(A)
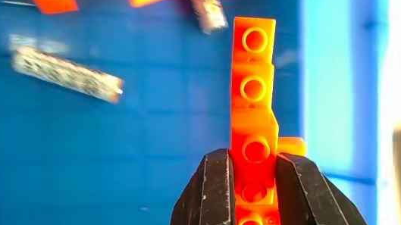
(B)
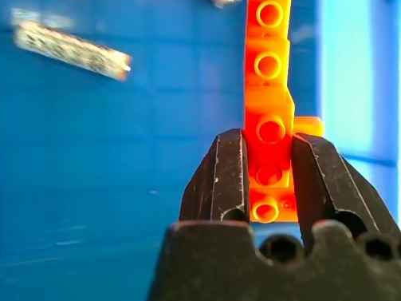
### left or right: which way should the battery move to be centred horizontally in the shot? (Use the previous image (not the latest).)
right

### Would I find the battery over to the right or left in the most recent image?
left

